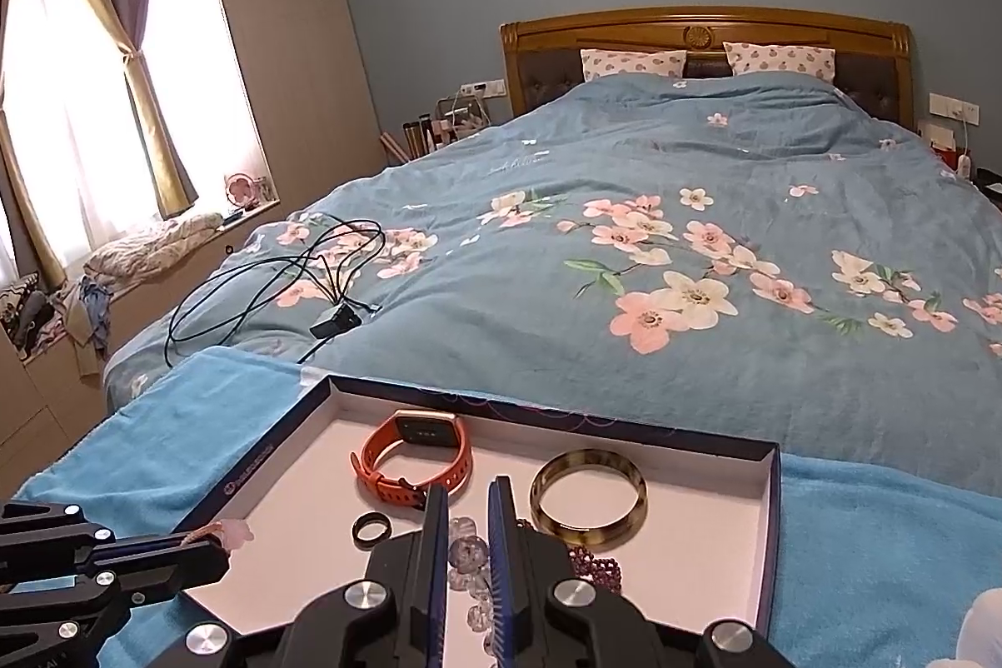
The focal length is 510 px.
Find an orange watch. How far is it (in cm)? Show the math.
Location: (417, 428)
Opposite edges: (379, 497), (458, 418)
Size in the image = √((458 − 379)² + (497 − 418)²) = 112 px
True size ≈ 6.6 cm
Distance = focal length × true size / size in the image = 510 × 6.6 / 112 = 30.1 cm
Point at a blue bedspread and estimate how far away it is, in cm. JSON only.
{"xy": [732, 255], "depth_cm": 60.9}
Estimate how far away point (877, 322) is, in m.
0.44
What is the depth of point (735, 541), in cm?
21.7
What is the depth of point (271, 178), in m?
2.26
